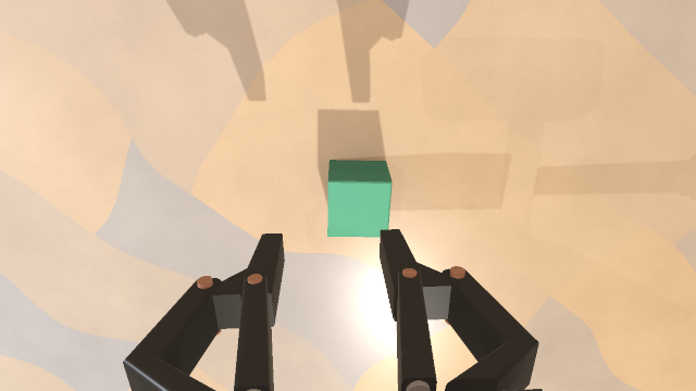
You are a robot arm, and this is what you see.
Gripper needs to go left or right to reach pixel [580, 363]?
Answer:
Right
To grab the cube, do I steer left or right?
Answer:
Right
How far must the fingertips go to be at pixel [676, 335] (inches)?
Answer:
Around 9.3 in
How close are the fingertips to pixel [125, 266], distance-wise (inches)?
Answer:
Around 5.3 in
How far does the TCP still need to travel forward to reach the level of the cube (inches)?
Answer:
Around 1.1 in
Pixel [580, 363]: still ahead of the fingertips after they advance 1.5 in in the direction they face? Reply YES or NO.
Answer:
YES
